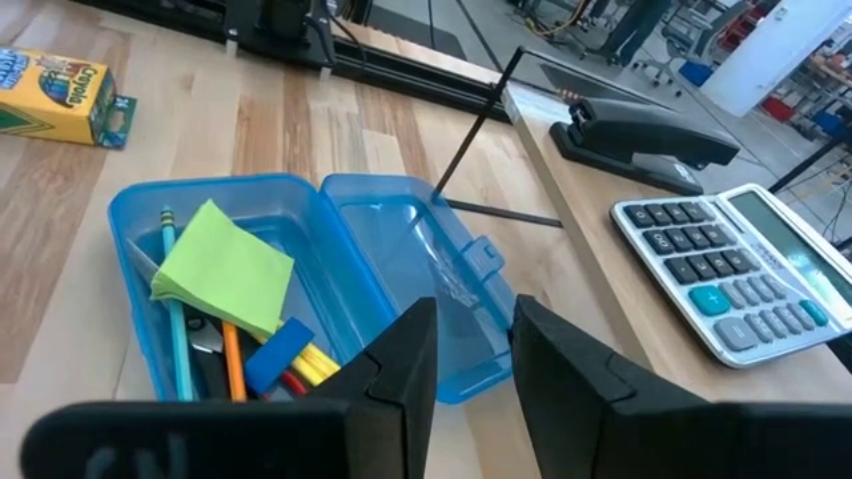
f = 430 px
How wide do my fingers need to spread to hold the black stapler at (617, 128)? In centimetres, please. -> About 6 centimetres.
What's the depth of the black stapler at (617, 128) in this frame? In centimetres, please. -> About 32 centimetres.
